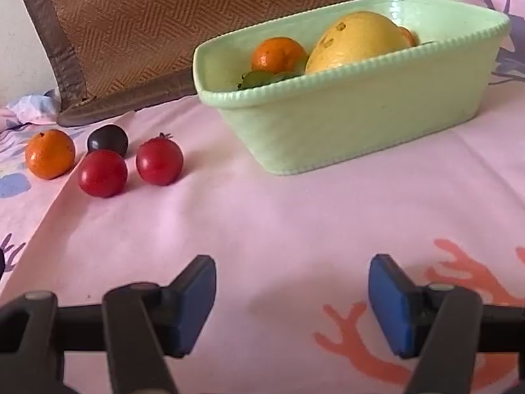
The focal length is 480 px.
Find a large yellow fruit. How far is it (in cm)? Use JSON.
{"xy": [363, 35], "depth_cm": 24.0}
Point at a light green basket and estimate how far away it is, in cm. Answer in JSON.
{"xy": [324, 119], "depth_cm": 22.8}
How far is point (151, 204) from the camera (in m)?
0.256
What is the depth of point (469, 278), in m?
0.157
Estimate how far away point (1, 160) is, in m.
0.411
